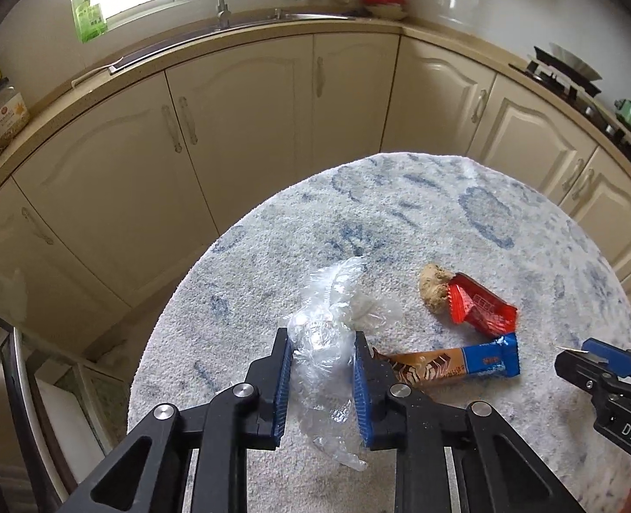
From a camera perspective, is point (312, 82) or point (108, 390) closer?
point (108, 390)

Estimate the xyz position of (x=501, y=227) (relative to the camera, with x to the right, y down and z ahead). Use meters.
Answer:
(0.181, -0.030, 0.218)

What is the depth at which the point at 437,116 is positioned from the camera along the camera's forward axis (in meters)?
0.877

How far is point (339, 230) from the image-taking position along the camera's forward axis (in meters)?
0.210

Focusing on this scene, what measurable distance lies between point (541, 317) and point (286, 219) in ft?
0.774

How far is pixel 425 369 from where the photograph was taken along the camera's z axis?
0.135 meters

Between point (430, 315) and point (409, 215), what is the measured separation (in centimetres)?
9.1

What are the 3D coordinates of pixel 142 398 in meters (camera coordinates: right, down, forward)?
(-0.115, 0.092, 0.133)

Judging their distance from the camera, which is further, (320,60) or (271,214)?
(320,60)

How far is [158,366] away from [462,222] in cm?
27.0

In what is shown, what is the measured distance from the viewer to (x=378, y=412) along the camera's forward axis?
0.214 feet

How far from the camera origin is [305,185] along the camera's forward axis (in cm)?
24.0

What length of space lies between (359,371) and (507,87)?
38.39 inches

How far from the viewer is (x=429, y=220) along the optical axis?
219mm

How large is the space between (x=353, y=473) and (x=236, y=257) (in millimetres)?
166

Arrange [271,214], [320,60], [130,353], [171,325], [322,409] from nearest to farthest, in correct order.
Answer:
[322,409]
[171,325]
[271,214]
[320,60]
[130,353]

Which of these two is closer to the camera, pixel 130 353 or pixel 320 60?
pixel 320 60

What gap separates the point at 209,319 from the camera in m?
0.167

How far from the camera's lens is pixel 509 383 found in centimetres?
13.8

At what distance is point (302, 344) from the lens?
0.114 m

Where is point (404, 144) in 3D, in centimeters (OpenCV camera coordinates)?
(39.7, -50.7, 109.1)

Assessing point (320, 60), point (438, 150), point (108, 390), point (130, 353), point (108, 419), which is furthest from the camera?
point (438, 150)

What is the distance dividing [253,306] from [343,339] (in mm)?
83
